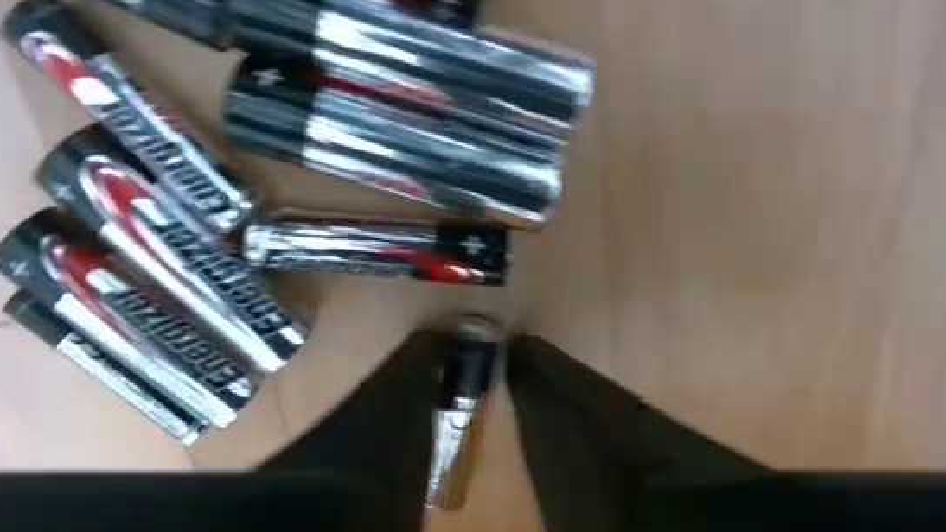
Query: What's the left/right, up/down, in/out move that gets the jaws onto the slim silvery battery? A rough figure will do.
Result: 6 millimetres to the left; 4 millimetres down; 12 millimetres back
